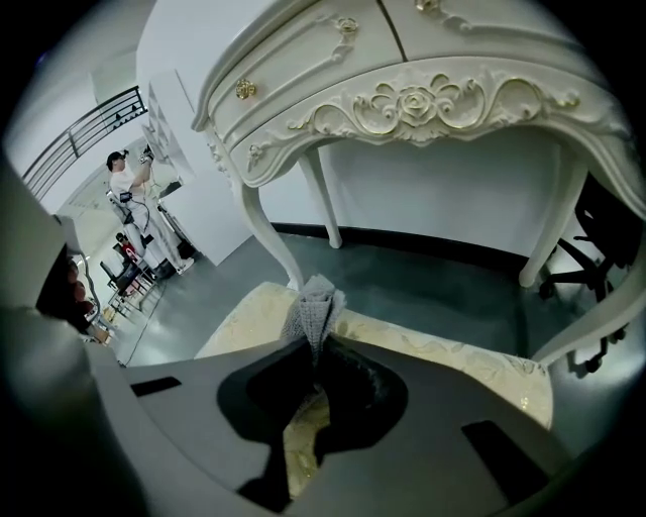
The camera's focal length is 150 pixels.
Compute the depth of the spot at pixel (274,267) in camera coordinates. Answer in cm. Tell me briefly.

The spot at pixel (274,267) is at a depth of 101.2 cm.

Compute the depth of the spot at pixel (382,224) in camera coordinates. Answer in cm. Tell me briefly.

The spot at pixel (382,224) is at a depth of 69.8 cm.

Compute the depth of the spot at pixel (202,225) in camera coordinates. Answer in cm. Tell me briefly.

The spot at pixel (202,225) is at a depth of 114.5 cm.

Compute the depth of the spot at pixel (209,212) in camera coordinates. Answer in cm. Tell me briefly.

The spot at pixel (209,212) is at a depth of 116.7 cm.

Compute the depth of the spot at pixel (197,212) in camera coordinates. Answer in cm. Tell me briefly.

The spot at pixel (197,212) is at a depth of 109.0 cm.

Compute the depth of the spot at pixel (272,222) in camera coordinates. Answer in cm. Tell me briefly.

The spot at pixel (272,222) is at a depth of 128.6 cm.

